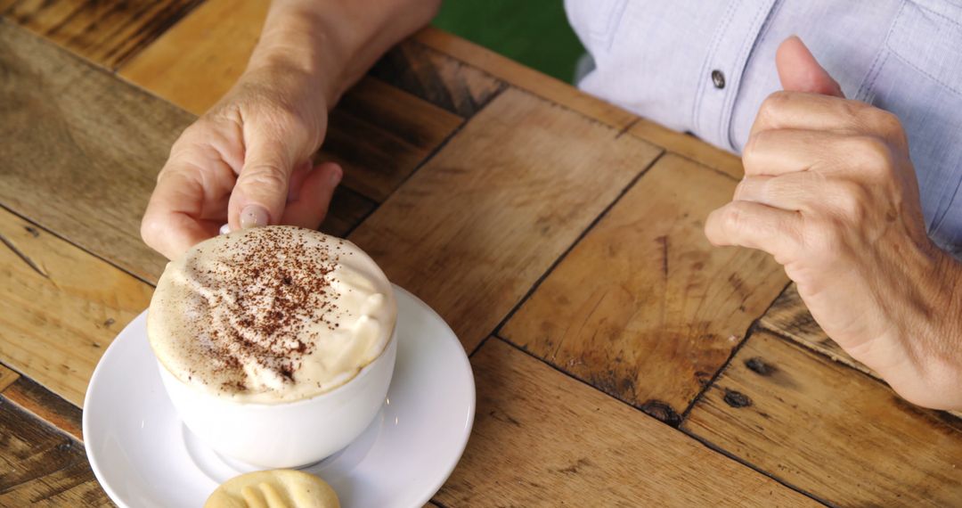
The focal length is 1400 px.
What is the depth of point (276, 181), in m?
0.679
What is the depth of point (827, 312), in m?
0.628
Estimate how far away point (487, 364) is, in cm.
65.8
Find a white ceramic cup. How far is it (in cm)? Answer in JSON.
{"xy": [285, 420], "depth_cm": 55.2}
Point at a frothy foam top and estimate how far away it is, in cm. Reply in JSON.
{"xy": [271, 315], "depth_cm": 57.6}
